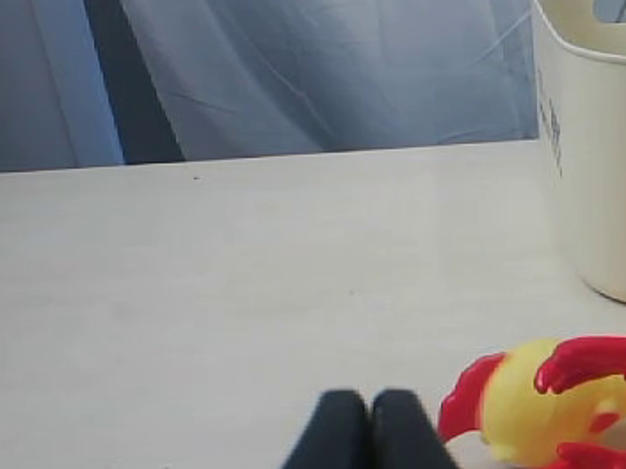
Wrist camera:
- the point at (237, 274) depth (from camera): 0.554 m
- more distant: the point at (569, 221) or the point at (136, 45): the point at (136, 45)
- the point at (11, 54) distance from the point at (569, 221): 0.834 m
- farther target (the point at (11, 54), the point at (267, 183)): the point at (11, 54)
